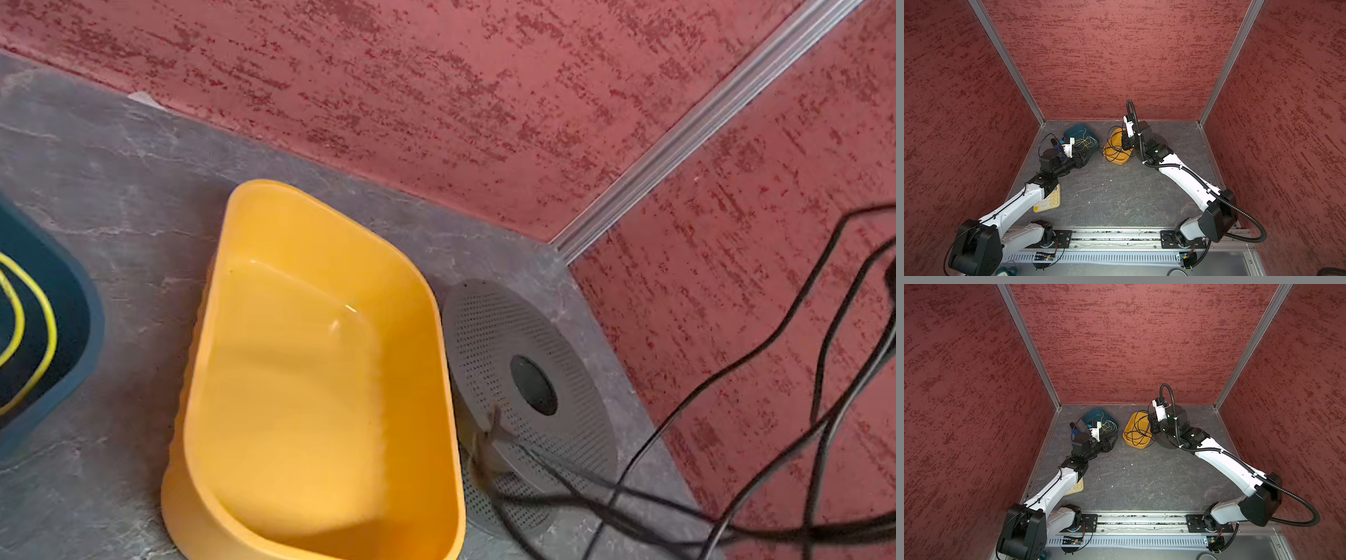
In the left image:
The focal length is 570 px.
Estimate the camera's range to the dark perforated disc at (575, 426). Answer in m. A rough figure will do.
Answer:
0.47 meters
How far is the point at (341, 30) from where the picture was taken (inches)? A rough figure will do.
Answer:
20 inches
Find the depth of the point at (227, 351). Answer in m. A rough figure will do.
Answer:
0.36 meters
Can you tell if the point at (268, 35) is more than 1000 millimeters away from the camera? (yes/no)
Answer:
No
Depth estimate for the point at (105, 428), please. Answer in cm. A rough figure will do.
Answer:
28 centimeters
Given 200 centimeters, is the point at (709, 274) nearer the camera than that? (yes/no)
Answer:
Yes
